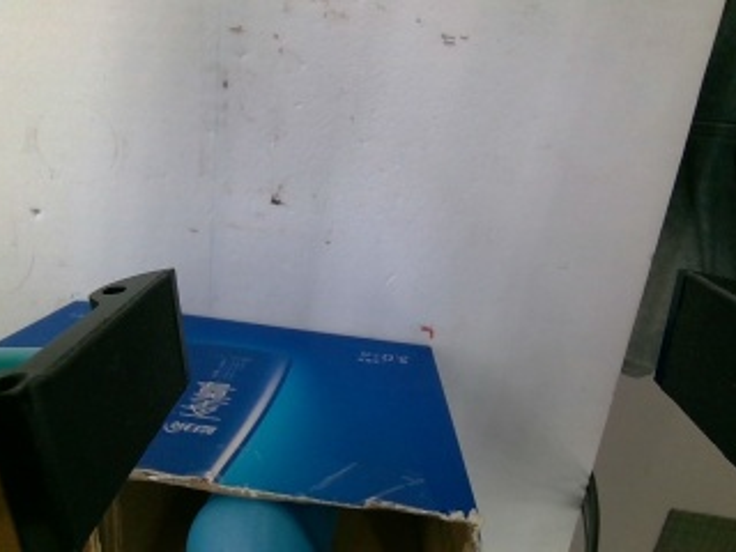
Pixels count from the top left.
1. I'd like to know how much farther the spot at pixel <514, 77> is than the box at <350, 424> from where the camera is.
6.3 cm.
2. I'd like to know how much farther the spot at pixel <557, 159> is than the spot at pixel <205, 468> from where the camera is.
12.2 cm.
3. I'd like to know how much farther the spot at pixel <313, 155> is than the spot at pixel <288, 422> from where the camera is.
7.9 cm.
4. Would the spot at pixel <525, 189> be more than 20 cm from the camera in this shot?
Yes.
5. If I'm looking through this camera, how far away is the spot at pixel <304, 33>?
29.5 cm.
